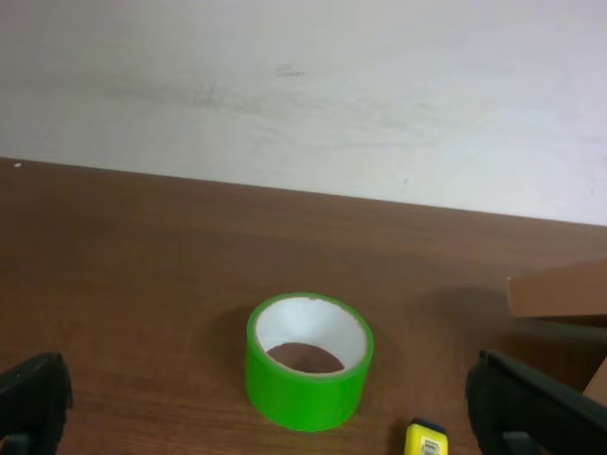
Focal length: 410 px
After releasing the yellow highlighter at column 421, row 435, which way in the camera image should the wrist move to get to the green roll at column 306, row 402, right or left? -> left
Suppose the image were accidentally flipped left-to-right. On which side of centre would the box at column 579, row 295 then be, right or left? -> left
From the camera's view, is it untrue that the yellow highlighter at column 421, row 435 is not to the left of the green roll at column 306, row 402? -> no
